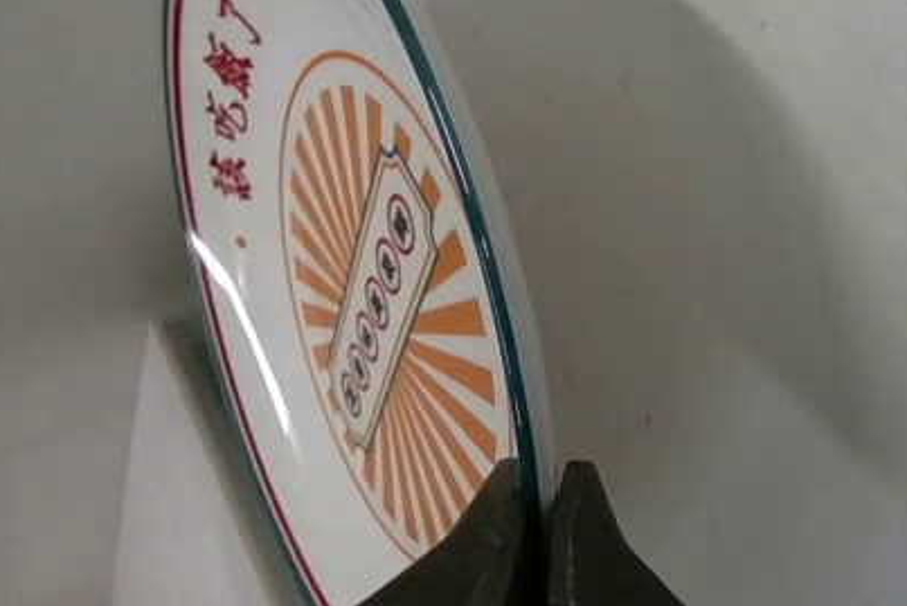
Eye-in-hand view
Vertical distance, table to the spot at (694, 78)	0.0cm.
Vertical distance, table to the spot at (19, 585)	5.4cm.
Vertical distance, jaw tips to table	4.0cm.
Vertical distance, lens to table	13.1cm.
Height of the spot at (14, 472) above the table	5.9cm.
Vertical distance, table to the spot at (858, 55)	0.0cm.
